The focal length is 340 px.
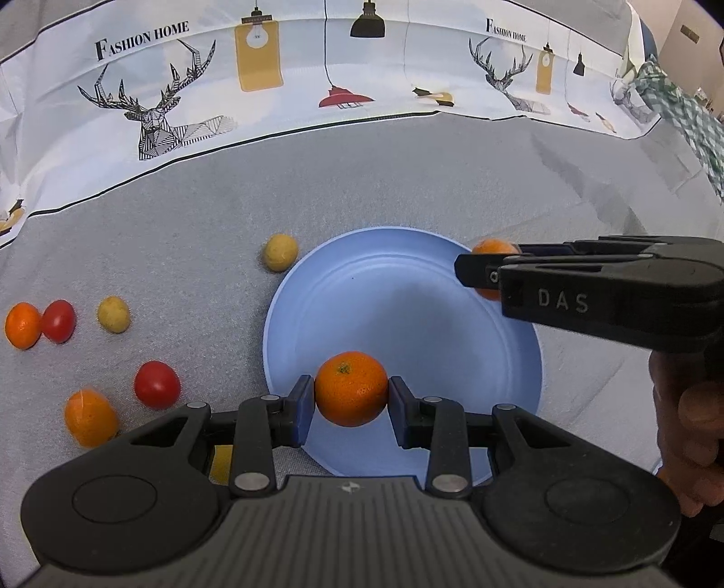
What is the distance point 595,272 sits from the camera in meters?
0.084

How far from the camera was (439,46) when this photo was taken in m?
0.438

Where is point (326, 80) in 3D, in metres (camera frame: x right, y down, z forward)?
(-0.040, -0.325, 0.413)

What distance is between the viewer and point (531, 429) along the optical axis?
8.0cm

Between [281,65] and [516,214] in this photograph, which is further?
[281,65]

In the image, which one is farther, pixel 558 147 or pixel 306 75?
pixel 558 147

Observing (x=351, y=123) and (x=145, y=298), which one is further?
(x=351, y=123)

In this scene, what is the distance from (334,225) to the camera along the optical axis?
0.950 feet

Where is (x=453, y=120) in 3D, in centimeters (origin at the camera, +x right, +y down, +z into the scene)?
(14.0, -25.9, 41.2)

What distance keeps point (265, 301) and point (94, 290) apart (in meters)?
0.154

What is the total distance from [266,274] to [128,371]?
131 millimetres

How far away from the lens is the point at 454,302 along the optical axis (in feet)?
0.859

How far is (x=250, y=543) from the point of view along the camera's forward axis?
44 millimetres

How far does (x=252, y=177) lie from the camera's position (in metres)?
0.305

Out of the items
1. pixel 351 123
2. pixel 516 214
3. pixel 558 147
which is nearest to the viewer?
pixel 516 214

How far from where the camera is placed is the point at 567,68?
0.546 m

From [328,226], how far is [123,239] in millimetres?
190

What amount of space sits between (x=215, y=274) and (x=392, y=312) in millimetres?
141

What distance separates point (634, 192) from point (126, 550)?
75.0 centimetres

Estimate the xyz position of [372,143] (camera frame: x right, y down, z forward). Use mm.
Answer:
(21, -184, 357)

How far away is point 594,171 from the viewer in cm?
43.0

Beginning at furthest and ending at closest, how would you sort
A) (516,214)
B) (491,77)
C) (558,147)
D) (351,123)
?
(491,77), (558,147), (351,123), (516,214)

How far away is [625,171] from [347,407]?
739 millimetres
